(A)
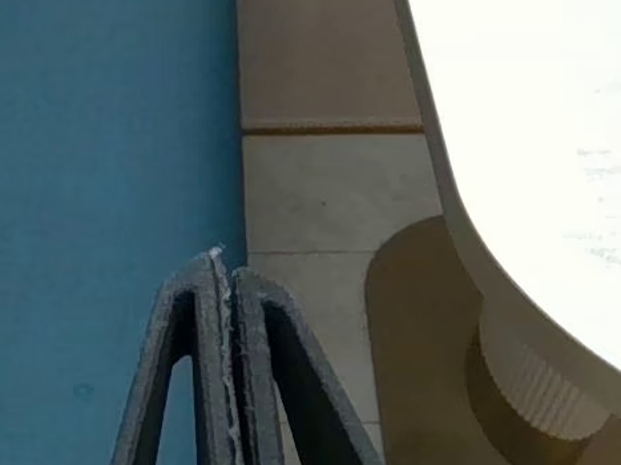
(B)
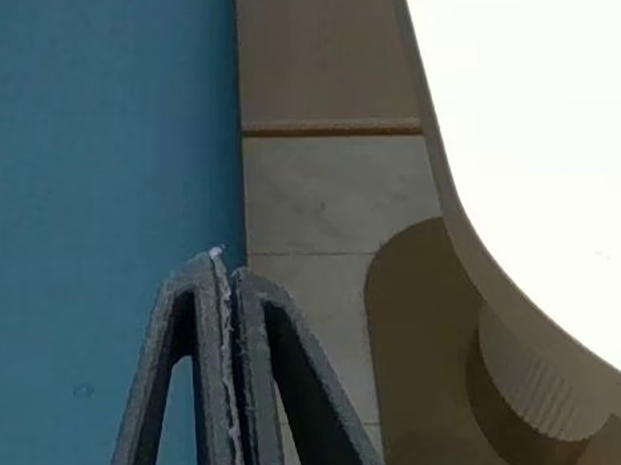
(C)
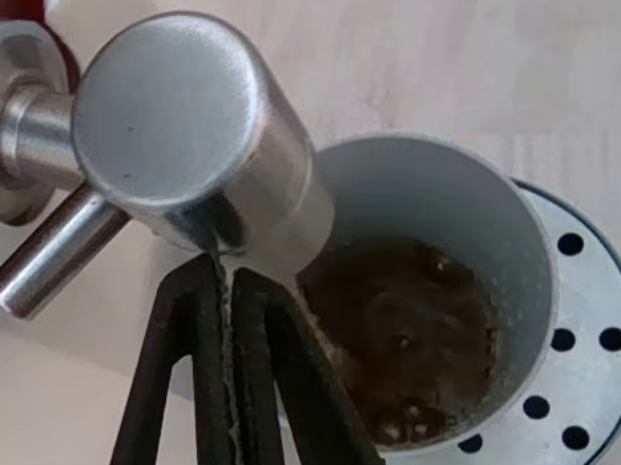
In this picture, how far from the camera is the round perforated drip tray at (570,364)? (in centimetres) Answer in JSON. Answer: {"value_cm": 30.2}
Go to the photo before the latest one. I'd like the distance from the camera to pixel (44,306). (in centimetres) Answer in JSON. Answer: {"value_cm": 71.7}
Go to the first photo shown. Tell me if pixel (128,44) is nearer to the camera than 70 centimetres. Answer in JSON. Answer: {"value": false}
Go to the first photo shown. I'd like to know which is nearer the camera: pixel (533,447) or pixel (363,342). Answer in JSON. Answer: {"value": "pixel (533,447)"}
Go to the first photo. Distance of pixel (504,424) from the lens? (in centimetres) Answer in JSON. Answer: {"value_cm": 116.2}
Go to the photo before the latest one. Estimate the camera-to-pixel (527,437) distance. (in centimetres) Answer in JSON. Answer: {"value_cm": 113.5}
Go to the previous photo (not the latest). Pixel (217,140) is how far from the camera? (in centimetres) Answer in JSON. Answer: {"value_cm": 92.0}
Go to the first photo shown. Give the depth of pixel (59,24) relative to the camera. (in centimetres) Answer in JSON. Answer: {"value_cm": 105.3}
